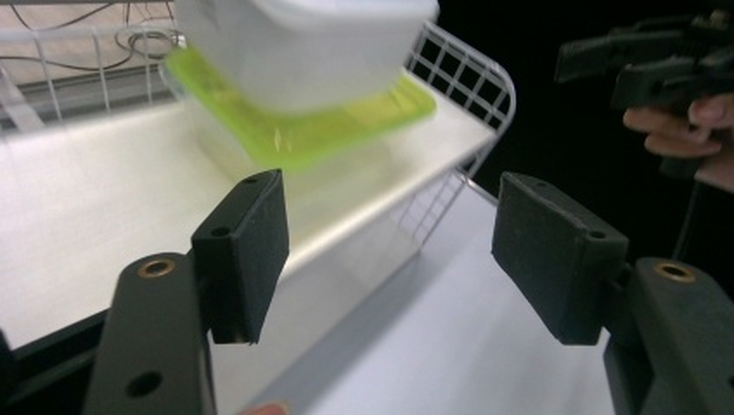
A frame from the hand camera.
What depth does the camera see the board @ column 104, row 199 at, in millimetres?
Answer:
around 192 millimetres
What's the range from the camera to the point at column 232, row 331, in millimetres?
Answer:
around 81 millimetres
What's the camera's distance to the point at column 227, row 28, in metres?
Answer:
around 0.182 metres
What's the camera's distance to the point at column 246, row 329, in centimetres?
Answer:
around 8.0 centimetres
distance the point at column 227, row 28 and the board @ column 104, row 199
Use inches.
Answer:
around 4.2 inches
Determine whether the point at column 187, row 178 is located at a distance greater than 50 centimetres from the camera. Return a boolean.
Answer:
false
